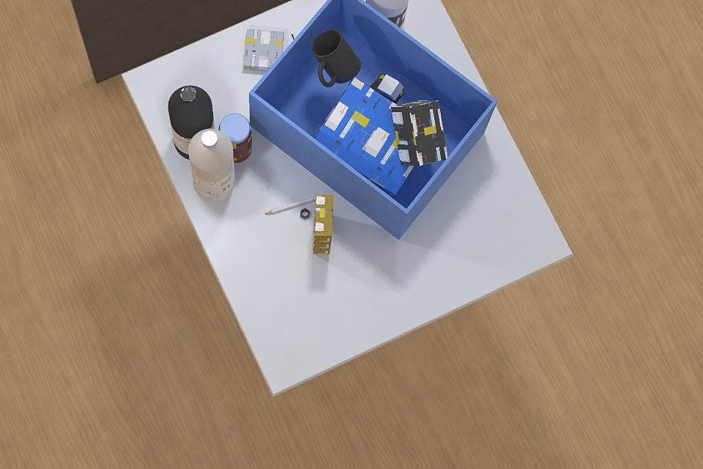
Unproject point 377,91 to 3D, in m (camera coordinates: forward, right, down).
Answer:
(3.565, 0.054, -0.296)

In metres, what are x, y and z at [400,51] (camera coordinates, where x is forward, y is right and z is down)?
(3.574, 0.101, -0.380)

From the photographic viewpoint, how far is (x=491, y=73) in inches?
183.93

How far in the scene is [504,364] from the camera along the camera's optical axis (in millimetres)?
4483

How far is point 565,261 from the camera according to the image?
455.6cm

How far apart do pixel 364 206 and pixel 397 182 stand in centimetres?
10.5

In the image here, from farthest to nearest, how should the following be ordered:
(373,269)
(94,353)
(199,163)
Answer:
(94,353) > (373,269) > (199,163)

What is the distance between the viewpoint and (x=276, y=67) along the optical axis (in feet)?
11.34

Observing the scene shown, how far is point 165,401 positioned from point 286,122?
123.6 cm

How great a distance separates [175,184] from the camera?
11.839 ft

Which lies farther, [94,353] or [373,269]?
[94,353]

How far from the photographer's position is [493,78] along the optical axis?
4.67 m

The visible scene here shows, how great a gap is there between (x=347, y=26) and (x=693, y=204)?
1.38m

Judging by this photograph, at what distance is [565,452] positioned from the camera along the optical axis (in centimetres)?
443.6

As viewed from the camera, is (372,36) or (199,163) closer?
(199,163)

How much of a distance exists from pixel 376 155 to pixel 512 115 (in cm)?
122.9

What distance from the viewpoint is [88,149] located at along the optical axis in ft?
14.98
